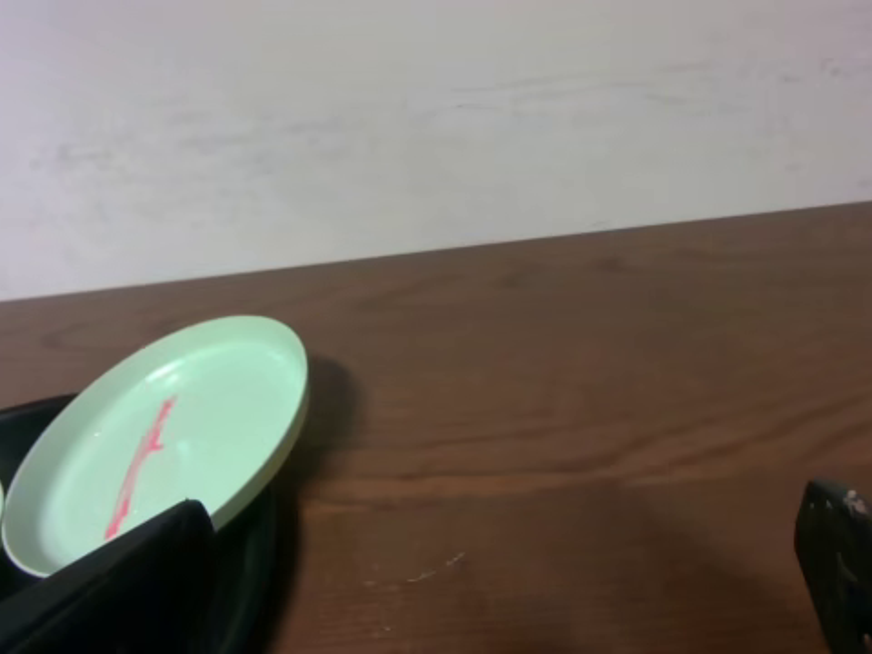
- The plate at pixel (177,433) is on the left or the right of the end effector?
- Looks like left.
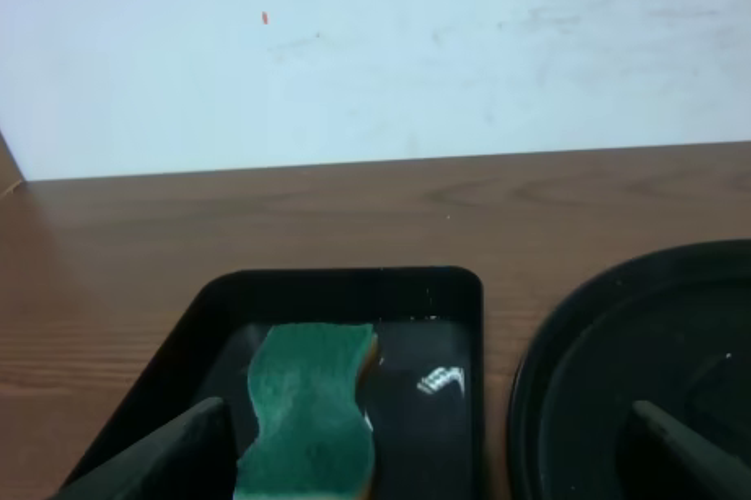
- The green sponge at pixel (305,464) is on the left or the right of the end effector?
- Looks like left.
